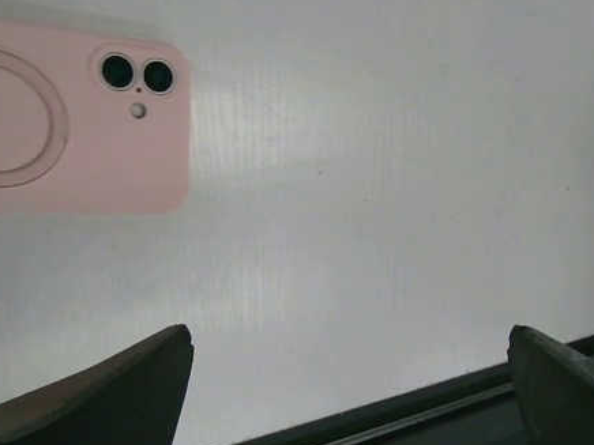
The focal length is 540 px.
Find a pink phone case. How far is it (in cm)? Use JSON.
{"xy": [26, 129], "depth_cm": 23.0}
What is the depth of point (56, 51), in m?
0.228
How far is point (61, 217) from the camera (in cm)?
25.2
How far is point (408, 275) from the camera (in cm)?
37.1
